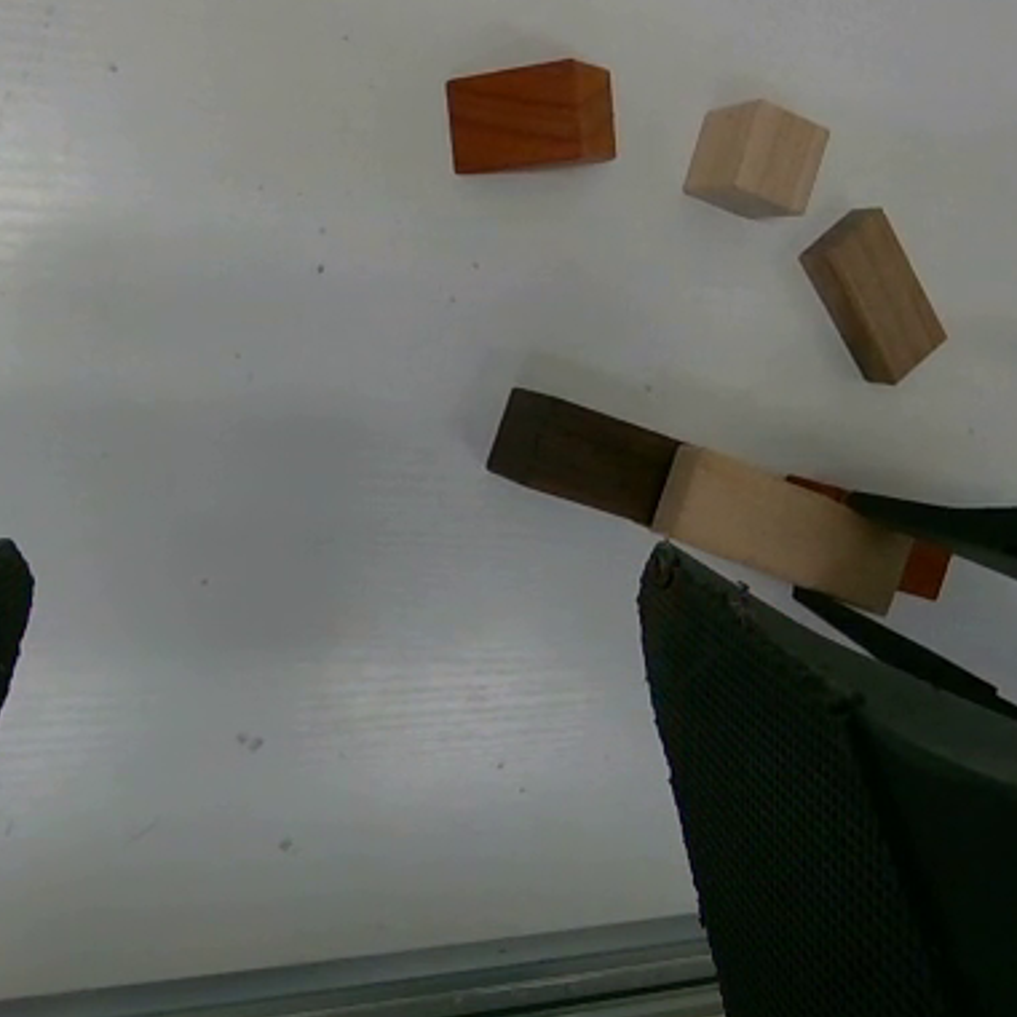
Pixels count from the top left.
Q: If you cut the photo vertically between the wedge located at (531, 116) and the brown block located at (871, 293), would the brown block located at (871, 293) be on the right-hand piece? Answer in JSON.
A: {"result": "yes"}
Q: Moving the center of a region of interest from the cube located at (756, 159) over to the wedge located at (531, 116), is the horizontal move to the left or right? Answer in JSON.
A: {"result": "left"}
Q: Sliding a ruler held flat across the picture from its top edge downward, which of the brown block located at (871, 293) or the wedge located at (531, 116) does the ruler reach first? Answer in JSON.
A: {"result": "the wedge"}
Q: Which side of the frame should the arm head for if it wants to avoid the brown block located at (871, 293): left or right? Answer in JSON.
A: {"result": "left"}
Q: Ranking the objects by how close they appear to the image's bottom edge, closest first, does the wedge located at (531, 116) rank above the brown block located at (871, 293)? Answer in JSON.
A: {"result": "no"}
